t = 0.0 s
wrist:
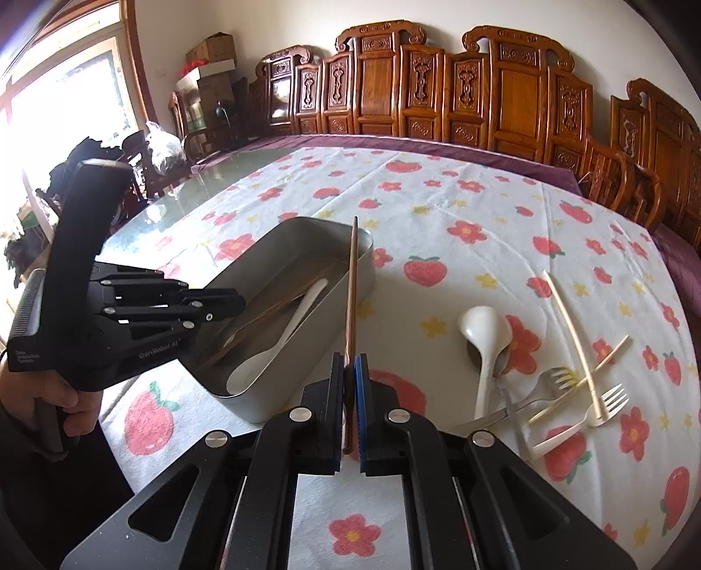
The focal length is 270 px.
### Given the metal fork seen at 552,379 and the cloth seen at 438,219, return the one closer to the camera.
The metal fork

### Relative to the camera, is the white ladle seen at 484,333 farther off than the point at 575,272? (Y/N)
N

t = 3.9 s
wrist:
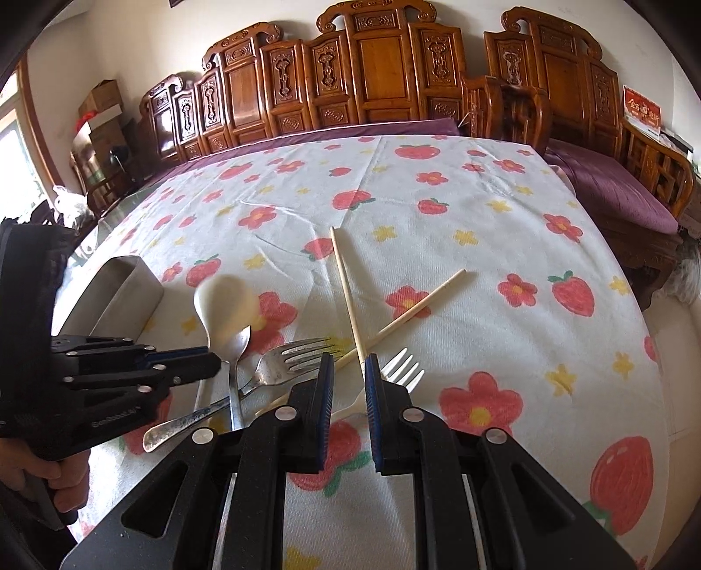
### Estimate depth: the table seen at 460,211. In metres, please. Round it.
0.27 meters

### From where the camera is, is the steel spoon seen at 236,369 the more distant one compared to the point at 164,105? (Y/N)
N

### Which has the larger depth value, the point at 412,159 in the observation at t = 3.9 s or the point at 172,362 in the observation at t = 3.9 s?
The point at 412,159 in the observation at t = 3.9 s

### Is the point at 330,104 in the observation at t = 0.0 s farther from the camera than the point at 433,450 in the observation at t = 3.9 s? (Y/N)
Y

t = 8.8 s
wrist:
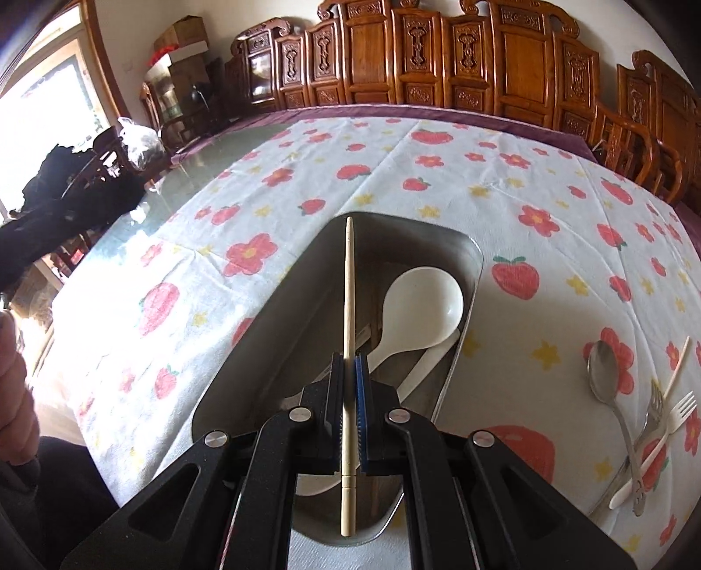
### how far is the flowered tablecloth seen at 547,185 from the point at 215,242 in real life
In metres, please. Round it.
0.48 meters

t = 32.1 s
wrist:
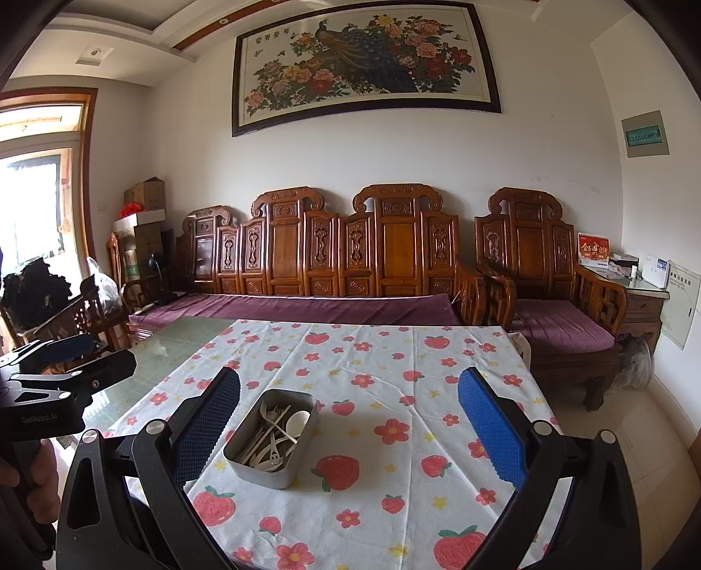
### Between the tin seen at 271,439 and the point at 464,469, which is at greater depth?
The tin seen at 271,439

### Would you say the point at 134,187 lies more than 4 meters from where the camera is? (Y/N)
N

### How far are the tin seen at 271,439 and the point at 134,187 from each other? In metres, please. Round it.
2.43 meters

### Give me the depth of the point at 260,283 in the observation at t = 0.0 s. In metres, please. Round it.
0.30 meters

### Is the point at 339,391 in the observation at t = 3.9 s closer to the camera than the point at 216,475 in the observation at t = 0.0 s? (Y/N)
N

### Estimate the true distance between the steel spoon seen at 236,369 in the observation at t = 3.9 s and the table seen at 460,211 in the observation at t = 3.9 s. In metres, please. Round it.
0.27 meters

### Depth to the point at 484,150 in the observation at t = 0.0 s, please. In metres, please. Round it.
0.93 meters

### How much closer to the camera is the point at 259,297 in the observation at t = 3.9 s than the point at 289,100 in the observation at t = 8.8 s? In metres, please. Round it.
0.97 meters

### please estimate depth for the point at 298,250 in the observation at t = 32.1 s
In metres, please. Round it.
1.65 meters

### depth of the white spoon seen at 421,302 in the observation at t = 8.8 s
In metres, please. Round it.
0.19 meters

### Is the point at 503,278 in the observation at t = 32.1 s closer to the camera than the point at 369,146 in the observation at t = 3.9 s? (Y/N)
N

